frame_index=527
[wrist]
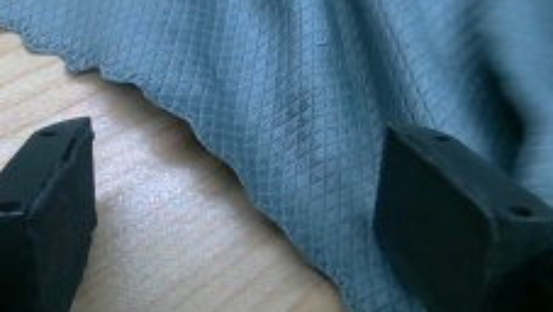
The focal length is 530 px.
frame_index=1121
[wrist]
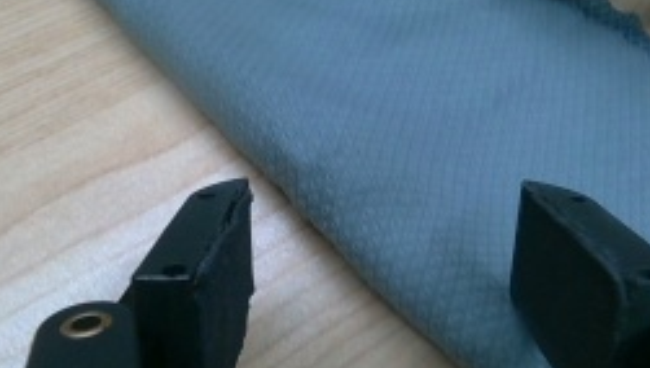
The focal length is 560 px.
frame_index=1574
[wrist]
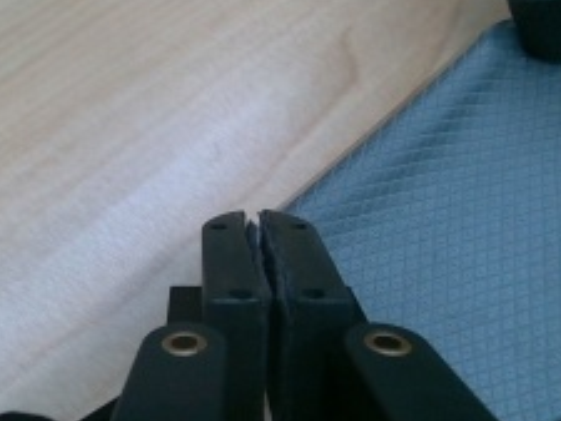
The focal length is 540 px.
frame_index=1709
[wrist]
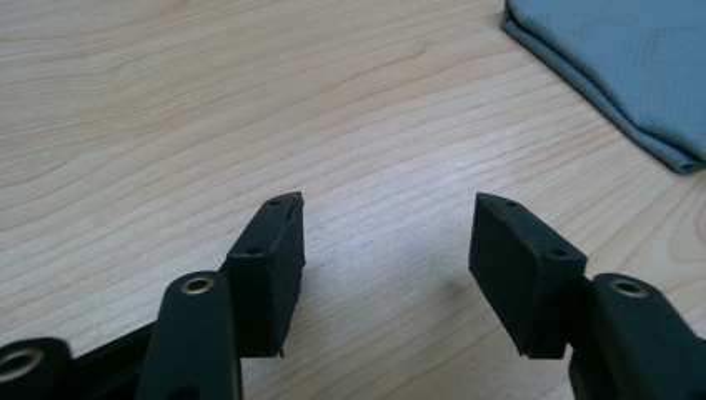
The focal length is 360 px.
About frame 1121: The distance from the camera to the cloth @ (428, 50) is 5.9 inches.
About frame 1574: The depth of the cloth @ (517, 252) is 5.0 inches.
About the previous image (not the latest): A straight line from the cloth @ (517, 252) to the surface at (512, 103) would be 1.7 inches long.
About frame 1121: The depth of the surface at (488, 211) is 4.5 inches.
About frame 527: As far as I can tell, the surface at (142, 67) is 4.8 inches from the camera.
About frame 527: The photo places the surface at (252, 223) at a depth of 4.3 inches.
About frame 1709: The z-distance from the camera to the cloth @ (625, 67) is 6.7 inches.
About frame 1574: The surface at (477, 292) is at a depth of 4.2 inches.
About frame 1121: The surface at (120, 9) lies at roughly 5.7 inches from the camera.
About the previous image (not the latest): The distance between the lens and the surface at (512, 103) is 5.9 inches.
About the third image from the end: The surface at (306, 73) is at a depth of 5.2 inches.
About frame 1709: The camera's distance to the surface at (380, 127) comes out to 5.8 inches.
